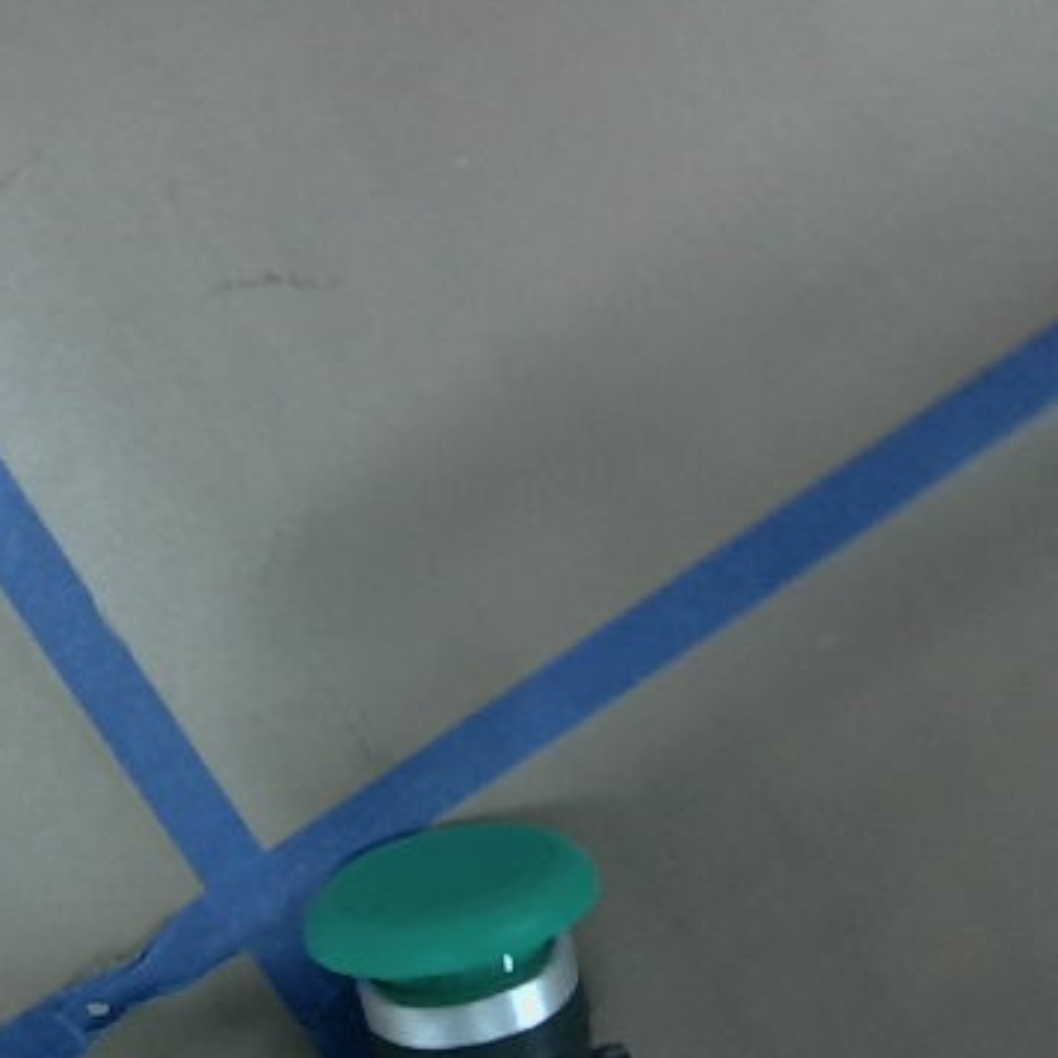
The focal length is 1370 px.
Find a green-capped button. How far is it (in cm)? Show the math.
Pixel: (451, 914)
Opposite edges: (318, 959), (593, 867)
Apparent size = √((593 - 318)² + (959 - 867)²) = 290 px
True size ≈ 3.7 cm
Depth = focal length × true size / apparent size = 1370 × 3.7 / 290 = 17.5 cm
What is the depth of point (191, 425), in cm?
18.9
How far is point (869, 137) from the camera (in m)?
0.19
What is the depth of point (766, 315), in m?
0.19
